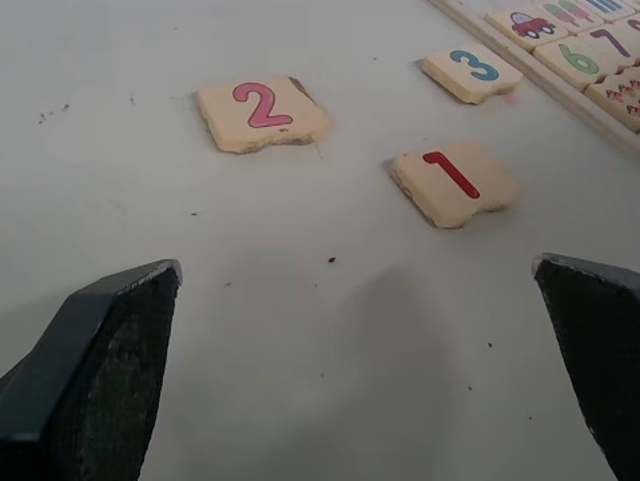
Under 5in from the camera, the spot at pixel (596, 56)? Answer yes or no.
no
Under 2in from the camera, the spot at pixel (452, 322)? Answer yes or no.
no
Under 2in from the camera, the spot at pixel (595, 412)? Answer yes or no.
no
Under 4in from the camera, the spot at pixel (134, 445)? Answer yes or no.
yes
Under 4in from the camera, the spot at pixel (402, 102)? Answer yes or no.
no
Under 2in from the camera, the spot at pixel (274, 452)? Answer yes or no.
no
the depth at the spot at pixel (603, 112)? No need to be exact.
8in
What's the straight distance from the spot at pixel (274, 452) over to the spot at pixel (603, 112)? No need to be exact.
7in
